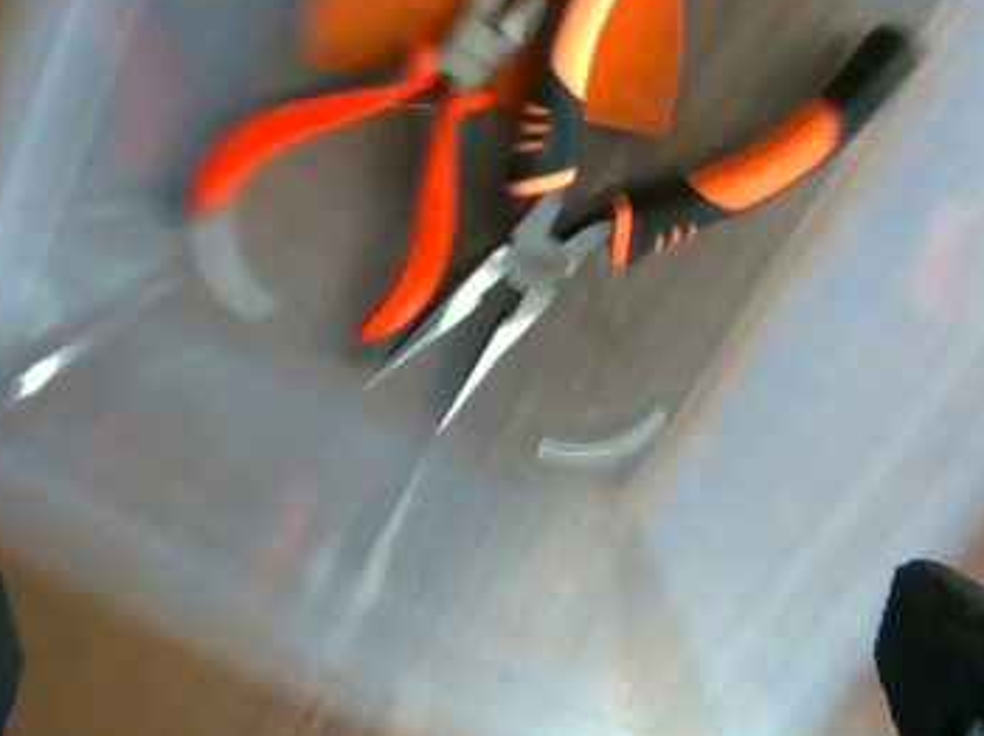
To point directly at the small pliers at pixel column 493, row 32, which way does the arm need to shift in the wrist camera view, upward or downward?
Up
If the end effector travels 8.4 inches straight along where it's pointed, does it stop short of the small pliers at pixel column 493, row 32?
No
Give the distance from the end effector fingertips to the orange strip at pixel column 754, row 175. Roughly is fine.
6 inches
